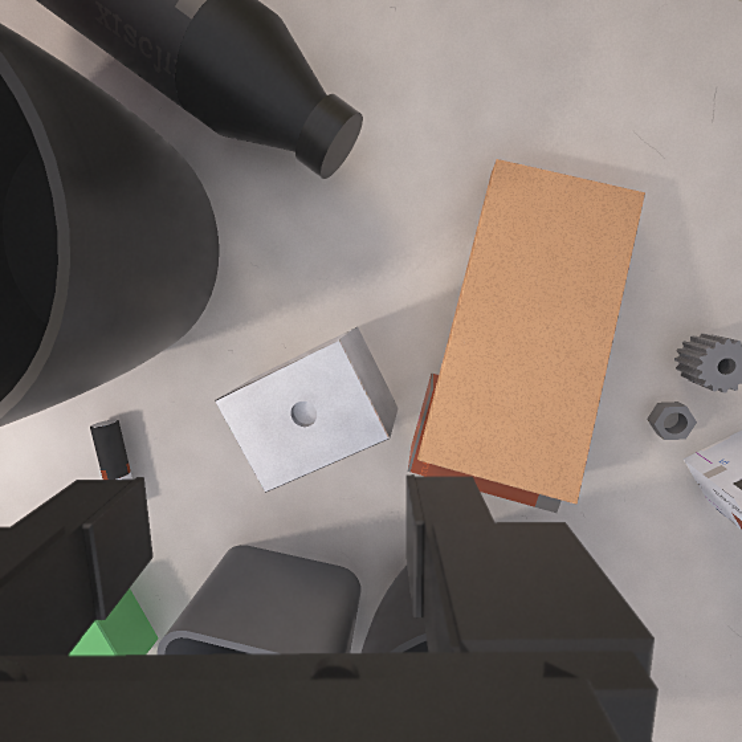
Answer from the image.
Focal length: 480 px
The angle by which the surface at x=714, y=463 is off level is 90 degrees.
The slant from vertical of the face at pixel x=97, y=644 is 90 degrees.
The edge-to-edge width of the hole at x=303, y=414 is 1.1 centimetres.
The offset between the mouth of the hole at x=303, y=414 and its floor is 0.4 centimetres.
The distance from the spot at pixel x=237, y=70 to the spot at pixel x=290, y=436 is 14.4 centimetres.
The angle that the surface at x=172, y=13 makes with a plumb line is 89 degrees.
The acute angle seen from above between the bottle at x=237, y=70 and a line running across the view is 35 degrees.
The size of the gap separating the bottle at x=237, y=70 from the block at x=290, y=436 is 6.7 centimetres.
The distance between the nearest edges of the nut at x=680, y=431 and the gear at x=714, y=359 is 1.1 centimetres.
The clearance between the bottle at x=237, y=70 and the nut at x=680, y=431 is 18.6 centimetres.
